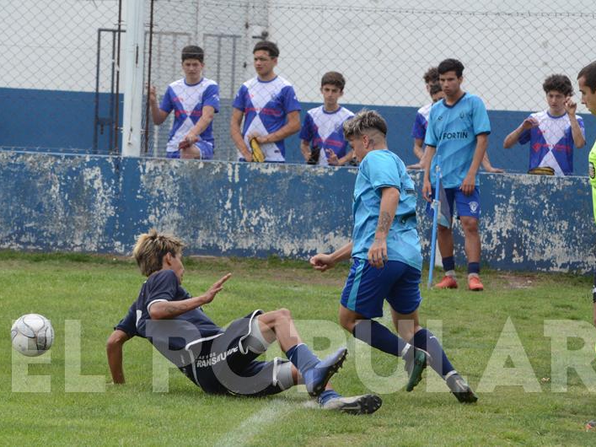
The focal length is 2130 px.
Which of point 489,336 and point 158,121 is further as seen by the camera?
point 158,121

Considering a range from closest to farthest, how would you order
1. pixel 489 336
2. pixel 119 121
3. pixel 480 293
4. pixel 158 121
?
pixel 489 336 < pixel 480 293 < pixel 158 121 < pixel 119 121

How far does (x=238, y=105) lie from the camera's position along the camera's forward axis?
22.5 meters

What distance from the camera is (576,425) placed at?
1040 centimetres

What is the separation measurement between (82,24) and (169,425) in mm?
23773

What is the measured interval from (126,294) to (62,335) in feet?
9.52

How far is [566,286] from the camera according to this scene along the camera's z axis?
21051 millimetres

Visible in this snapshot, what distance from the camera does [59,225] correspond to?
22.7 metres

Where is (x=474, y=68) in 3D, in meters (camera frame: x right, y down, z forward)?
(2.64, -2.32, 31.83)

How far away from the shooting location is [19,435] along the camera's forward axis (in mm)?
9396

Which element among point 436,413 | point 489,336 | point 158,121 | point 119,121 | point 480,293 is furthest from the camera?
point 119,121

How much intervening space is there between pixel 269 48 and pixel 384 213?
10.9 meters

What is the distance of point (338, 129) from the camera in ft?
75.9

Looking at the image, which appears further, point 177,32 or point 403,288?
point 177,32

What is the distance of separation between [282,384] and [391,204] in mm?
1169

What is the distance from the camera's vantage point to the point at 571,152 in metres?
23.0

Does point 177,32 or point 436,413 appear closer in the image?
point 436,413

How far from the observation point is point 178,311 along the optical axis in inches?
443

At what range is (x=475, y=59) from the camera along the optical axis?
104ft

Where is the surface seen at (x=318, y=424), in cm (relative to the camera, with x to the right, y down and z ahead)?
(10, 95, 1005)

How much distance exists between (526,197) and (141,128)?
4193 mm

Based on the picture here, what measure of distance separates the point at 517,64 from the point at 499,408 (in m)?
20.8

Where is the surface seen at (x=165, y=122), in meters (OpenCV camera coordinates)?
(-1.65, -1.25, 26.45)
